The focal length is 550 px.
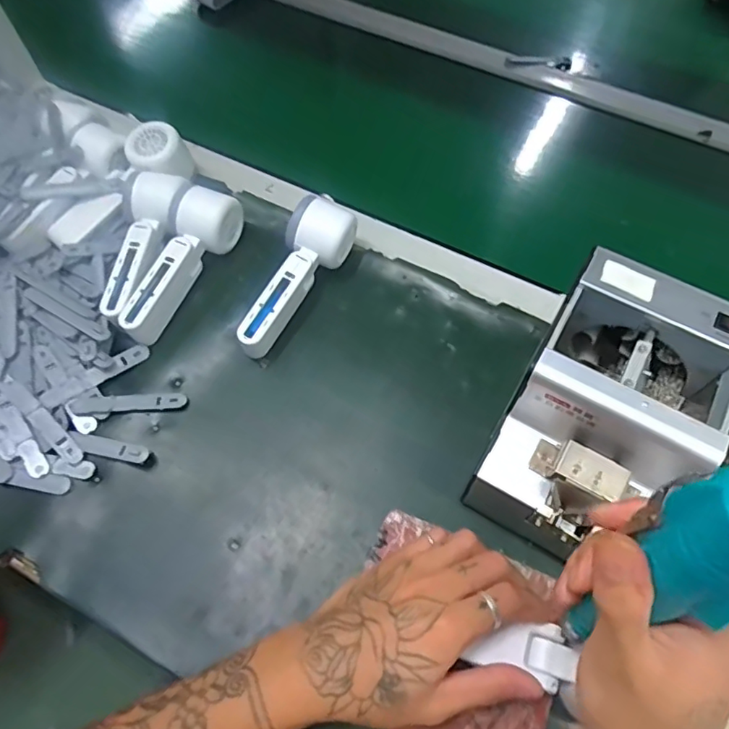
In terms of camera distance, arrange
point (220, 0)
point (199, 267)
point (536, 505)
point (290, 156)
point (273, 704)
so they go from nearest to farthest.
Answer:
1. point (273, 704)
2. point (536, 505)
3. point (199, 267)
4. point (220, 0)
5. point (290, 156)

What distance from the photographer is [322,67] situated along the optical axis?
1160 mm

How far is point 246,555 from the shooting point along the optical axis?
1.442ft

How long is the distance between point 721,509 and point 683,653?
8.6cm

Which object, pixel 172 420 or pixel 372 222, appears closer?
pixel 172 420

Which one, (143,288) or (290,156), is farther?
(290,156)

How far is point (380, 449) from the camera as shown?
48.0 cm

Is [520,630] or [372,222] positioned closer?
[520,630]

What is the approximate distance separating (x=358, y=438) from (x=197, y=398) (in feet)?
0.490

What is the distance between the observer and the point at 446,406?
492mm

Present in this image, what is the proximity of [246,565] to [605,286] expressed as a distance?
339 millimetres

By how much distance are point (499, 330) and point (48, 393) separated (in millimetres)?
408

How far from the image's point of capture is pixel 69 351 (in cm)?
50.2

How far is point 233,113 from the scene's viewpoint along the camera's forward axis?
1173mm

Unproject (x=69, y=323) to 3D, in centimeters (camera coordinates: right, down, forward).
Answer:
(-26.6, -3.7, 50.8)

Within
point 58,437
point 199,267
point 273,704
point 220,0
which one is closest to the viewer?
point 273,704

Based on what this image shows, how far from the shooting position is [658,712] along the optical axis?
0.760 ft

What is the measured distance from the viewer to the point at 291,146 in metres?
1.302

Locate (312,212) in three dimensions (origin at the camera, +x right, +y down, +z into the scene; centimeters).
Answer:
(-4.8, -14.3, 51.5)

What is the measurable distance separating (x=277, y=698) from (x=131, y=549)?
0.588 feet

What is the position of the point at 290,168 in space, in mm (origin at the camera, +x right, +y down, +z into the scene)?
(-179, -479, 1343)

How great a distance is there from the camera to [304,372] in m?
0.509

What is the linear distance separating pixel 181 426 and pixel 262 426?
0.070 metres
